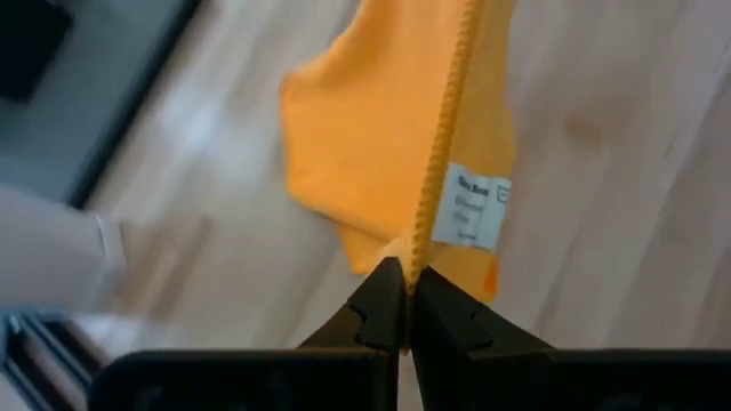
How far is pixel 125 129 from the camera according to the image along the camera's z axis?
498 mm

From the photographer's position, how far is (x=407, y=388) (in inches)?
12.35

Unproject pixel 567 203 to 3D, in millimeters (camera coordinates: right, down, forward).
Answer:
(165, -4, 306)

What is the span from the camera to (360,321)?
0.07 metres

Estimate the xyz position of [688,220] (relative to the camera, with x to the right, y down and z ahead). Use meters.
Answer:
(0.242, 0.009, 0.277)

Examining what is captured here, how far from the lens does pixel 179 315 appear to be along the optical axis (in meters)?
0.40

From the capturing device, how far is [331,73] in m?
0.39

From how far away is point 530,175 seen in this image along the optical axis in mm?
321

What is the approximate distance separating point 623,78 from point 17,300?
591 mm

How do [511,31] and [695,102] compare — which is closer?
[695,102]

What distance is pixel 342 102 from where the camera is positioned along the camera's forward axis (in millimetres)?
391

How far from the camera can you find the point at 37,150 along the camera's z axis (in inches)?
20.83

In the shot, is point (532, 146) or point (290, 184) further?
point (290, 184)

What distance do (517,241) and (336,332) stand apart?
0.28m

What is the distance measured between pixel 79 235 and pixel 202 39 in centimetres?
29.1

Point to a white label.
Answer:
(479, 208)

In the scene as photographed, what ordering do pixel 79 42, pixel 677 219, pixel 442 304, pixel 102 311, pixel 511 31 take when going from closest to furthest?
pixel 442 304
pixel 677 219
pixel 511 31
pixel 102 311
pixel 79 42

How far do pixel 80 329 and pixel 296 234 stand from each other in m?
0.30
